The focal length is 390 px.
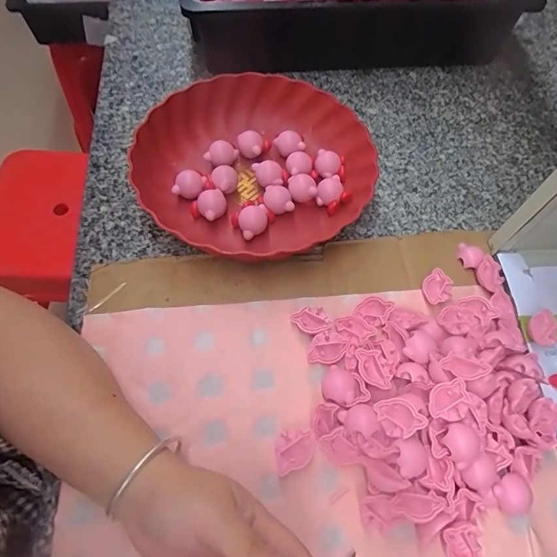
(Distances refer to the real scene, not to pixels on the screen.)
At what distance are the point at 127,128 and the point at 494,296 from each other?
1.434 feet

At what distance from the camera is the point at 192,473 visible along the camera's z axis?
243mm

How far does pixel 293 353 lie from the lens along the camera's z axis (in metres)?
0.347

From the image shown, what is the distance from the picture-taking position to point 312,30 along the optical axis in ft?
1.577

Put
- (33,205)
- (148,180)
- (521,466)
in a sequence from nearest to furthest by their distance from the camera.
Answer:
(521,466) → (148,180) → (33,205)

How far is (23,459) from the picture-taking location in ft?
1.359

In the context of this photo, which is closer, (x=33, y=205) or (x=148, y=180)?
(x=148, y=180)

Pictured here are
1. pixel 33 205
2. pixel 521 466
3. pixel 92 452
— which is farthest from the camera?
pixel 33 205

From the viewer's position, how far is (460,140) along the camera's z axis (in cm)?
48.7

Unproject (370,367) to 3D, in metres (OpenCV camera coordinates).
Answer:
(0.076, 0.074, 0.323)

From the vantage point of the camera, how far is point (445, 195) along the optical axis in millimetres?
446

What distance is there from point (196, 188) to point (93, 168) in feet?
0.415

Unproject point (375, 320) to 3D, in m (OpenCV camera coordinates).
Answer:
(0.088, 0.038, 0.354)

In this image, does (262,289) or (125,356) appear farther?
(262,289)

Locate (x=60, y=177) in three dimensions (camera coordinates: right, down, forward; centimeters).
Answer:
(-39.4, -18.3, 73.7)

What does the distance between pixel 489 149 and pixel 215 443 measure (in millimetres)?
458

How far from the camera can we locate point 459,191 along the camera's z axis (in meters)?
0.449

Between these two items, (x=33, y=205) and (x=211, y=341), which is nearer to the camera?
(x=211, y=341)

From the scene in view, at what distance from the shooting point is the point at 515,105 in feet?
1.701

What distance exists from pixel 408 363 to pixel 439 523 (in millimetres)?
116

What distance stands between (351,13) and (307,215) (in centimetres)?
25.5

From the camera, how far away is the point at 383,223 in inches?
16.78

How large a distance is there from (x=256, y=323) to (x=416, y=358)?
14.3 cm
